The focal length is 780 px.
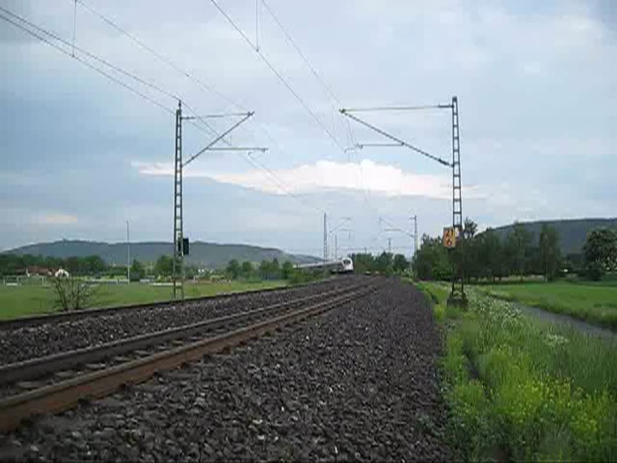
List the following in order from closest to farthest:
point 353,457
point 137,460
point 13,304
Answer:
point 137,460
point 353,457
point 13,304

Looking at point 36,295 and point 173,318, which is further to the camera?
point 36,295

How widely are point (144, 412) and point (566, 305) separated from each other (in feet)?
173

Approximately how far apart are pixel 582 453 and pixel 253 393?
13.4 feet

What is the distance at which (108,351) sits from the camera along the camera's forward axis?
13117 mm

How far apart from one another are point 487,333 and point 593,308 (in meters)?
32.2

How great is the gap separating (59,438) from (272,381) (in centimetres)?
468

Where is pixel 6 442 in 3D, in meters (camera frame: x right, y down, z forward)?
(-2.59, 1.80, 6.71)

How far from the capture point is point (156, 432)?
7.57m

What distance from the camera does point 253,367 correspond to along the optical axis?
1234 centimetres

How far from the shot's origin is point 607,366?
1560 centimetres

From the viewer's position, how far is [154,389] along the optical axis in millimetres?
9938

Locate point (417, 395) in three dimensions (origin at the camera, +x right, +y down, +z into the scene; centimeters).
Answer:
(171, 257, 1232)

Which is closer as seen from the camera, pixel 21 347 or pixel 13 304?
pixel 21 347

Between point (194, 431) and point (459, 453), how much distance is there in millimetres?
3178

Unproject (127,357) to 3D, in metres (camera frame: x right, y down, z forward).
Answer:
(-3.05, 2.11, 13.18)

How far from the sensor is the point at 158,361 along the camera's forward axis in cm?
1162

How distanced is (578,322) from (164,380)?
4062cm

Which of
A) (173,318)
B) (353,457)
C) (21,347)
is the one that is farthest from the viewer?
(173,318)

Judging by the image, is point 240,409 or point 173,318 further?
point 173,318

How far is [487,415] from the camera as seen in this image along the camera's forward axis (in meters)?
10.6

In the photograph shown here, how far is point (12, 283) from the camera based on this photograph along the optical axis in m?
46.5

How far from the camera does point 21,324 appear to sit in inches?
714
